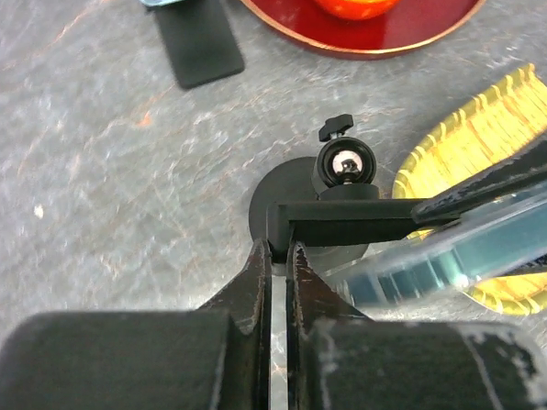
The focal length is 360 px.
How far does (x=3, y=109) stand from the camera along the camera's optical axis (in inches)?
13.97

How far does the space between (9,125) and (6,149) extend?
2.5 cm

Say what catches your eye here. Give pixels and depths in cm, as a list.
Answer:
- phone stand (340, 216): 14.3 cm
- shiny ball joint (346, 164): 16.8 cm

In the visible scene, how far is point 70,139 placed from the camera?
0.35m

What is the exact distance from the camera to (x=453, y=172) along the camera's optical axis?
33.0cm

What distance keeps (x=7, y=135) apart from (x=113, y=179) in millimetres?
114

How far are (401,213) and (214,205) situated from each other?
21.9 cm

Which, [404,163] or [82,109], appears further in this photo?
[82,109]

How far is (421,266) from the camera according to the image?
0.11 meters

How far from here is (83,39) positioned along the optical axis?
1.215 feet

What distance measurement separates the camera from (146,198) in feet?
1.10

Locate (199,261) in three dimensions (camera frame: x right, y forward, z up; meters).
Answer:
(-0.066, 0.323, -0.051)

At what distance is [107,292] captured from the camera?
31.8cm

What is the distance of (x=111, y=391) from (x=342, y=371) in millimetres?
20

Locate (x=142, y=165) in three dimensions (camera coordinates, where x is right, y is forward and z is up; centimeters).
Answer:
(-12.3, 34.2, 3.7)

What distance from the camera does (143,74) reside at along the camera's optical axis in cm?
36.2

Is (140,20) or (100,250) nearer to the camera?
(100,250)

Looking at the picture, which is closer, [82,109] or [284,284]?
[284,284]
